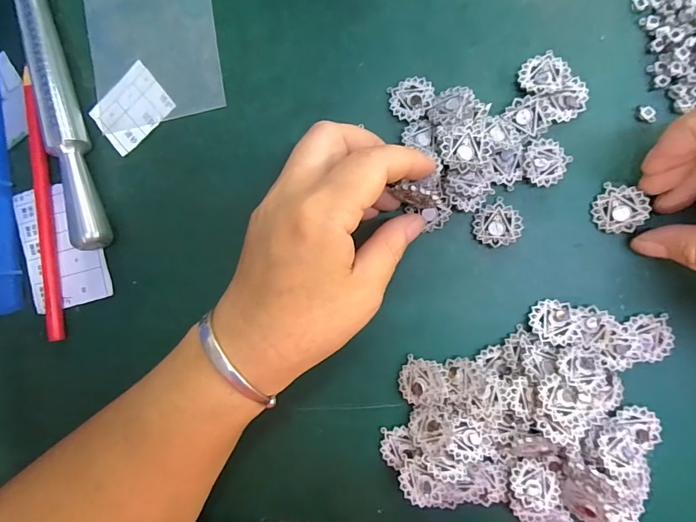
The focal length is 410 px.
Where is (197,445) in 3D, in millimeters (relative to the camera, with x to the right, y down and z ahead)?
(-68, 83, 179)

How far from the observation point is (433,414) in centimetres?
21.7

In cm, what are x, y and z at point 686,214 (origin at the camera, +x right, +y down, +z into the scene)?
(16.7, -2.3, 22.2)

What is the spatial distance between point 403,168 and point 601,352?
13.7 centimetres

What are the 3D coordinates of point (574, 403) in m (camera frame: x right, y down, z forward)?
(0.105, 0.066, 0.202)

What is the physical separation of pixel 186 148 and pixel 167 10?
0.263 feet

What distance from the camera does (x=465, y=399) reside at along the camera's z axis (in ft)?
0.699

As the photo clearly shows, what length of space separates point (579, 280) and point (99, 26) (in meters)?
0.309

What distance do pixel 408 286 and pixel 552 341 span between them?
0.075m

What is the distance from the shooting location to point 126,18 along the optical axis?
0.229m

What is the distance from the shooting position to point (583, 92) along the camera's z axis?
0.725 ft

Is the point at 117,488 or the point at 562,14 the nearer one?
the point at 117,488

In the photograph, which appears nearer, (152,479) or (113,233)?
(152,479)

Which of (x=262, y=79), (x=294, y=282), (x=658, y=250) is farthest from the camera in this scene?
(x=262, y=79)

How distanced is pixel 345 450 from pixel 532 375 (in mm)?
108

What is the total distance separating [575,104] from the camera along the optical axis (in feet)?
0.725

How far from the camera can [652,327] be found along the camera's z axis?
0.219 m

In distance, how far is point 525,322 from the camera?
224 millimetres

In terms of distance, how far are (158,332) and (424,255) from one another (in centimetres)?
16.3

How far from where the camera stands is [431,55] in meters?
0.228

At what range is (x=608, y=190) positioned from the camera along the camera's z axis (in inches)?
8.67

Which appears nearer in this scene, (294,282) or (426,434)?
(294,282)

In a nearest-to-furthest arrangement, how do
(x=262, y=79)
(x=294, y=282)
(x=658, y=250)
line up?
(x=294, y=282)
(x=658, y=250)
(x=262, y=79)
